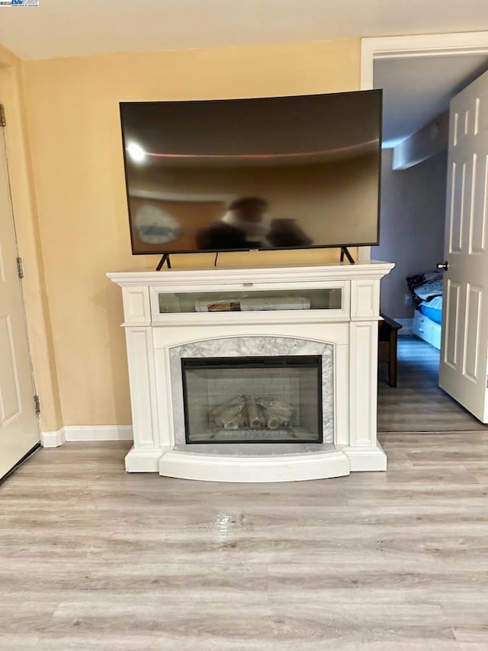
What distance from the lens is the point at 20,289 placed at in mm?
2650

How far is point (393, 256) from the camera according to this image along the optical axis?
568 cm

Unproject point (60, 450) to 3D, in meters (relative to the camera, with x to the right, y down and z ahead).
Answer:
(-1.14, 0.78, 2.77)

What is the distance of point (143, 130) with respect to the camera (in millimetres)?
2268

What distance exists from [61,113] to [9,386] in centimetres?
160

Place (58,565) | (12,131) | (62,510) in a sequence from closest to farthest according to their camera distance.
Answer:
1. (58,565)
2. (62,510)
3. (12,131)

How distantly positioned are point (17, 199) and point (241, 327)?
151 centimetres

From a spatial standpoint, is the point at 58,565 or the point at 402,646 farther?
the point at 58,565

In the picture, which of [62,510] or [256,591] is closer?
[256,591]

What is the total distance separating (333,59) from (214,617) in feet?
8.83

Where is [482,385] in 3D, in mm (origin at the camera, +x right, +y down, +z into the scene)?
(1516, 379, 2826)

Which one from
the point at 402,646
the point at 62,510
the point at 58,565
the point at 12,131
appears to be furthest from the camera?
the point at 12,131

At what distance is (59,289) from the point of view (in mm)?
2750

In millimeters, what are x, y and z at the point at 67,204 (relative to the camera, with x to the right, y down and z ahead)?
(-1057, -722, 2660)

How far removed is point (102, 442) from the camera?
2.87 meters

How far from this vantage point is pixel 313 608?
1486 millimetres

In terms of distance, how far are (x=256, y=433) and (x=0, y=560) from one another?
1.31m

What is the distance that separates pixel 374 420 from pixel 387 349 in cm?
139

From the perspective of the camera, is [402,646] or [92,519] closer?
[402,646]

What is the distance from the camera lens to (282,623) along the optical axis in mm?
1430

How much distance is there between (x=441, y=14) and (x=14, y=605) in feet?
10.4

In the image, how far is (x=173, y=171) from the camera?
90.5 inches

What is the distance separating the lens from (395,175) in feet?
18.2
